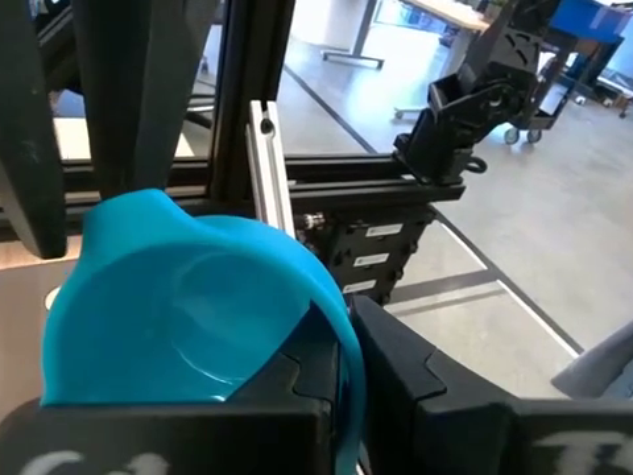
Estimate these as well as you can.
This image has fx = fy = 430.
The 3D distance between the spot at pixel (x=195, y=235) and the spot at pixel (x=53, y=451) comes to 0.06 m.
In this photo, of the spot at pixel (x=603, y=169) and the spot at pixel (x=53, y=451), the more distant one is the spot at pixel (x=603, y=169).
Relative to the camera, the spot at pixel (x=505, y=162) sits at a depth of 2.96 m.
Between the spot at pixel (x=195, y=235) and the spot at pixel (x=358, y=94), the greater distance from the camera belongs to the spot at pixel (x=358, y=94).
